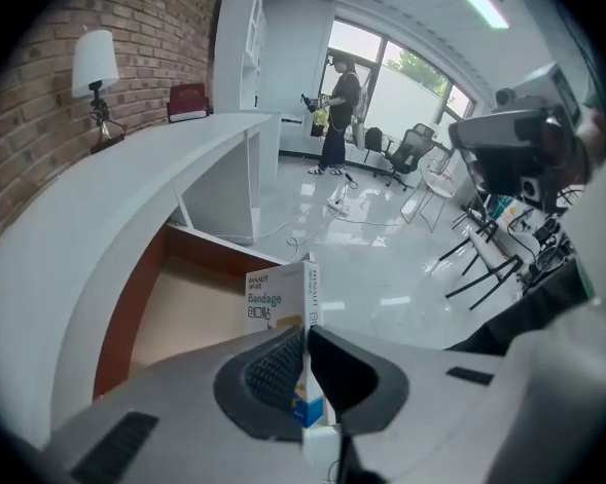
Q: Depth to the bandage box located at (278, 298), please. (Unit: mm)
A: 122 mm
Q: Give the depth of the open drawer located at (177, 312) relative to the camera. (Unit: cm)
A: 22.5 cm
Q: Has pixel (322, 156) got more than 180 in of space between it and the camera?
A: no
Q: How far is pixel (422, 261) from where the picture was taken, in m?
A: 1.164 m
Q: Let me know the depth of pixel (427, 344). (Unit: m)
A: 0.664 m
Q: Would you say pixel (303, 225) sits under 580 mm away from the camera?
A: no
